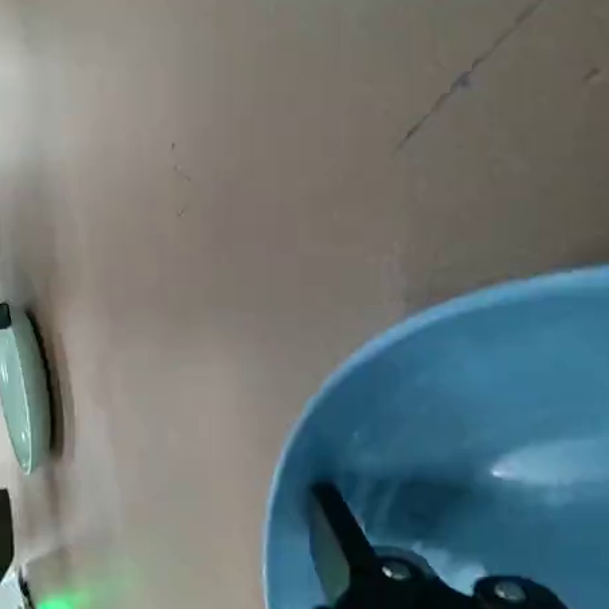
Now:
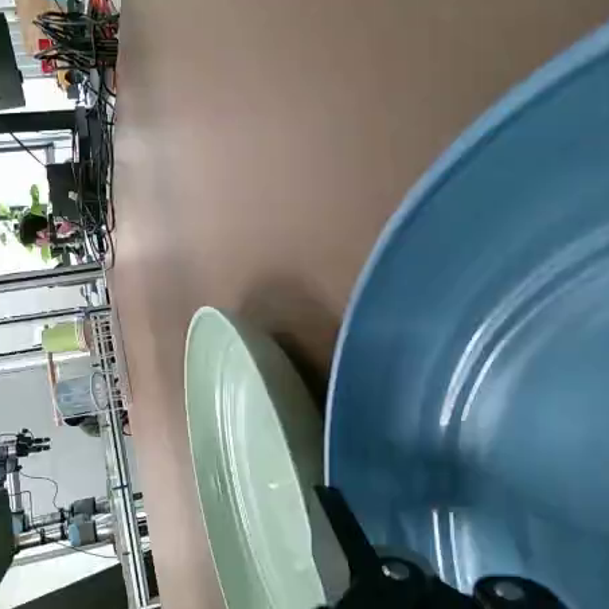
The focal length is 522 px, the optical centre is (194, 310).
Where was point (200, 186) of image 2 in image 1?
[8, 163]
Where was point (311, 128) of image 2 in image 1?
[49, 169]
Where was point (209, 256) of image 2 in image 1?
[13, 208]
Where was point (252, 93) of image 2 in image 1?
[30, 134]
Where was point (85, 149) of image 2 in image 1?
out of view
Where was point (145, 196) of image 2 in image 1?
out of view
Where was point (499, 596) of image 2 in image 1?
on the gripper
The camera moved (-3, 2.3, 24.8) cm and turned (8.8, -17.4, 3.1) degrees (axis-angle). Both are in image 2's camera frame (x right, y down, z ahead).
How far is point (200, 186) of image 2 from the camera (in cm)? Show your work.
Same point in image 1: (8, 163)
Lens distortion: small
Without the rotation = (8, 163) rotated by (-8.8, 17.4, -3.1) degrees = (172, 258)
Shift in y = 258 - 186 = 72 px
Pixels from centre = 258 - 310 = -52 px
Depth = (focal length * move down - pixels from centre * move ahead) / shift = (522 * 2.3 - (-52) * 24.8) / 72 = (1200.6 - (-1289.6)) / 72 = 2490.2 / 72 = 34.6 cm
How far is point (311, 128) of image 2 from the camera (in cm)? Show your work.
Same point in image 1: (49, 169)
Lens distortion: small
Without the rotation = (49, 169) rotated by (-8.8, 17.4, -3.1) degrees = (208, 260)
Shift in y = 260 - 128 = 132 px
Pixels from centre = 260 - 310 = -50 px
Depth = (focal length * move down - pixels from centre * move ahead) / shift = (522 * 2.3 - (-50) * 24.8) / 132 = (1200.6 - (-1240)) / 132 = 2440.6 / 132 = 18.5 cm
